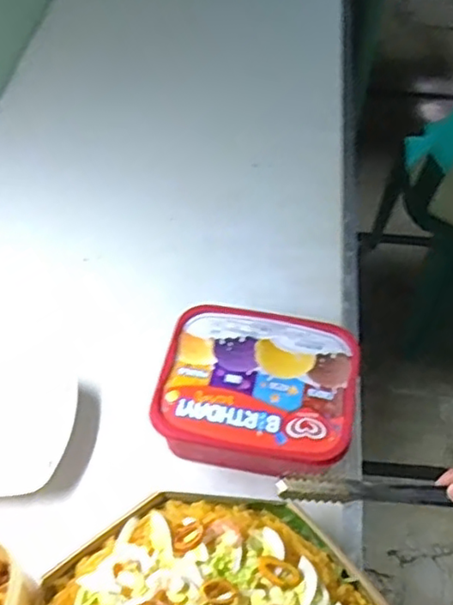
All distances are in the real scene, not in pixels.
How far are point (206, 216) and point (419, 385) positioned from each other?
2.802 feet

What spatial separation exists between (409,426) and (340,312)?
30.20 inches

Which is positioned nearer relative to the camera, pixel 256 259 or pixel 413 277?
pixel 256 259

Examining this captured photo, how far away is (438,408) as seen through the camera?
4.816 ft

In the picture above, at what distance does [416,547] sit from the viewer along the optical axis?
1.276 m

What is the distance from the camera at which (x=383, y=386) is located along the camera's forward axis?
148.5 centimetres

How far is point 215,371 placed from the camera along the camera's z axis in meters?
0.636

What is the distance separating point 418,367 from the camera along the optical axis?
1524mm

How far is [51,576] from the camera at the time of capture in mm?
547

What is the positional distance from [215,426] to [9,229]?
42.8 cm

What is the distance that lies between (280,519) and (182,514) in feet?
0.305

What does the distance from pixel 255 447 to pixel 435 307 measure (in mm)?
1139

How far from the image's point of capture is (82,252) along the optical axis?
83.5 cm

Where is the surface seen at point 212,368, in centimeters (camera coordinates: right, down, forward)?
(-1.4, 6.8, 63.8)

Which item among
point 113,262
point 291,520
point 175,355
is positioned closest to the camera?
point 291,520

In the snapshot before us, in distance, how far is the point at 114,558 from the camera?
0.540m

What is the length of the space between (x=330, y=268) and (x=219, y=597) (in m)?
0.455

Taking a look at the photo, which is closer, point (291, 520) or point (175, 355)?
point (291, 520)

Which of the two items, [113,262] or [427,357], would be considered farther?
[427,357]

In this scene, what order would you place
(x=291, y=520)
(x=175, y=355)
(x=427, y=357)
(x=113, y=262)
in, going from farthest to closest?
1. (x=427, y=357)
2. (x=113, y=262)
3. (x=175, y=355)
4. (x=291, y=520)

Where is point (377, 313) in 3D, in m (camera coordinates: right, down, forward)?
(0.373, 0.029, 1.552)

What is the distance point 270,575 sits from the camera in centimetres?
52.6

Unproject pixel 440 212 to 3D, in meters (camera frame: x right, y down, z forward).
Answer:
(0.447, -0.186, 1.320)
